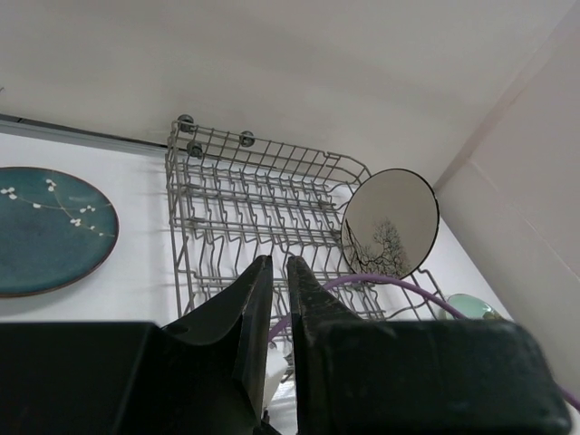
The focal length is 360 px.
How far off is the point at (546, 71) from whoever took this picture?
The depth is 0.804 meters.

camera to the point at (117, 152) distance pls
0.635 meters or so.

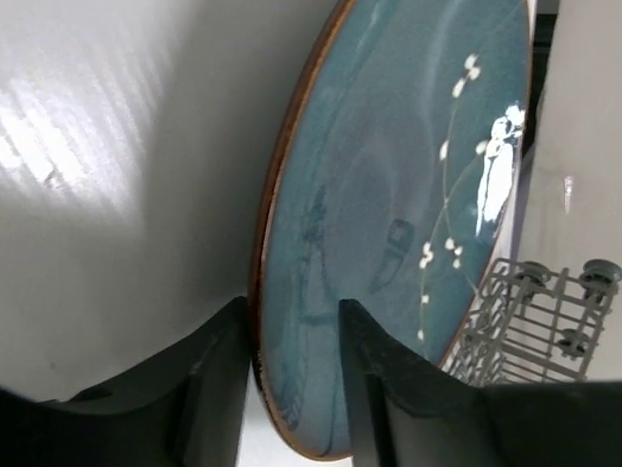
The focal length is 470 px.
How far off is the point at (87, 320) from whoever took this picture?
The depth is 0.112 meters.

camera to the point at (505, 119) distance pls
0.249 meters or so.

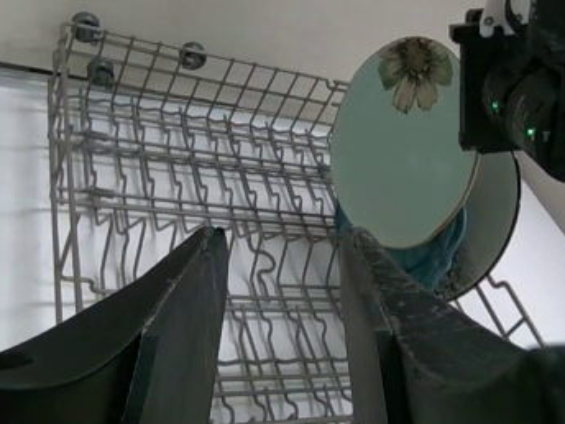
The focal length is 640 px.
How far off is the point at (554, 68) from whoever took this picture?
The depth is 0.334 meters.

camera to the point at (303, 142) distance pls
0.827 meters or so.

